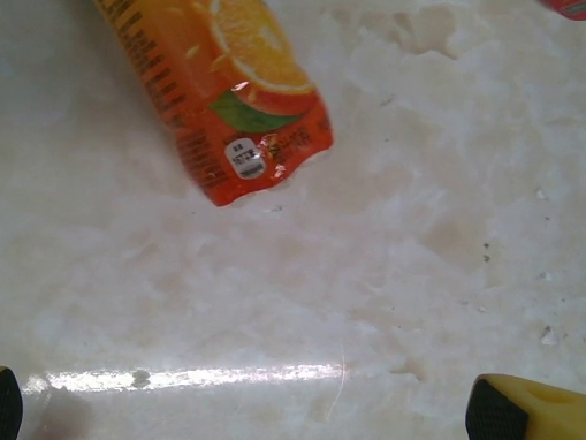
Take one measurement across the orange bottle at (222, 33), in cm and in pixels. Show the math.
Actual size ≈ 5.2 cm
Edges: (141, 80), (267, 8)
Size in pixels = √((267 − 141)² + (80 − 8)²) = 145 px
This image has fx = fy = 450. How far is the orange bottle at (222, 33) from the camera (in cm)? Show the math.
Distance from the camera = focal length × actual size / size in pixels = 450 × 5.2 / 145 = 16.1 cm
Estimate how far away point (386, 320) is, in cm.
25.7
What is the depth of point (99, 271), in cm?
20.6
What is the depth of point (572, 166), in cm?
28.7
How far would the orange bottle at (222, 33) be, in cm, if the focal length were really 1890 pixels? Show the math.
Distance from the camera = focal length × actual size / size in pixels = 1890 × 5.2 / 145 = 67.8 cm
